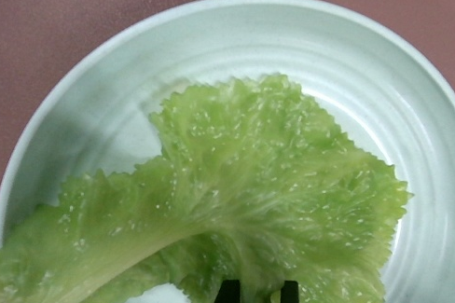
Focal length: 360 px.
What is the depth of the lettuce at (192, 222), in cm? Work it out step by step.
Physical span ≈ 14.0 cm
Edges: (33, 213), (394, 234)
Span in pixels = √((394 − 33)² + (234 − 213)²) = 362 px
Distance from the camera = focal length × physical span ÷ span in pixels = 360 × 14.0 ÷ 362 = 13.9 cm
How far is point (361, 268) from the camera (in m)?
0.149
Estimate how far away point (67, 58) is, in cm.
13.8
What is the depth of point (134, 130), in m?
0.139
